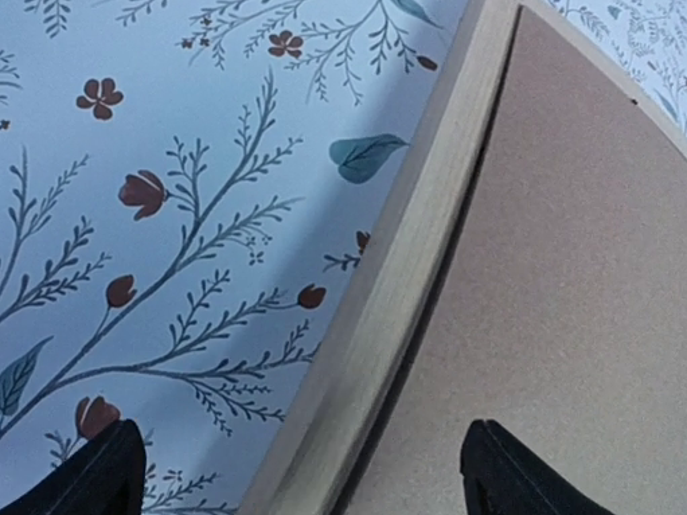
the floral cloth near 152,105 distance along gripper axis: 91 millimeters
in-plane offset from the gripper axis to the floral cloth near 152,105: left 53 millimeters; up 57 millimeters
